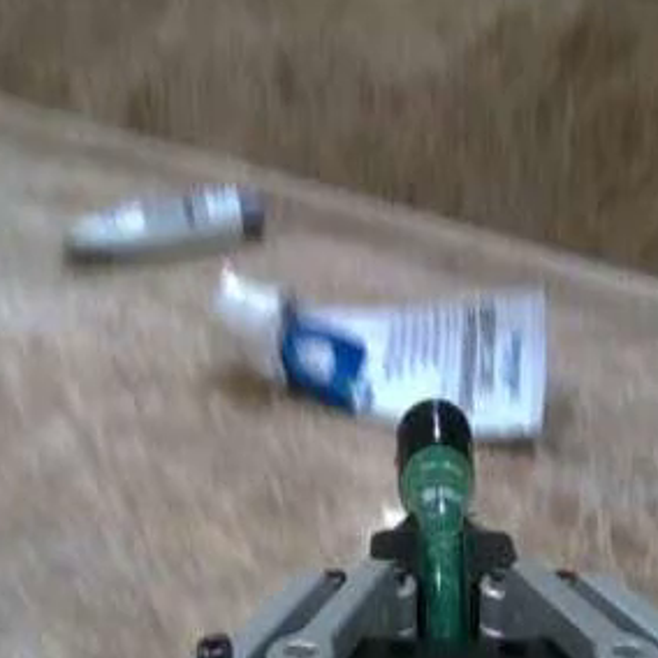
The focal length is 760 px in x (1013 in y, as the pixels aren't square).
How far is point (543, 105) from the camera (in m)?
0.436
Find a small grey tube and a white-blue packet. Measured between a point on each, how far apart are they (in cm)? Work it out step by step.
Small grey tube: at (165, 223), depth: about 43.0 cm
White-blue packet: at (418, 360), depth: about 34.3 cm
Difference across the image: about 15.2 cm
Depth difference = 43.0 - 34.3 = 8.7 cm
Straight-line distance = sqrt(difference across the image^2 + depth difference^2) = sqrt(15.2^2 + 8.7^2) = 17.5 cm
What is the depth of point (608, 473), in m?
0.315
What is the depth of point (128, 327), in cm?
37.7
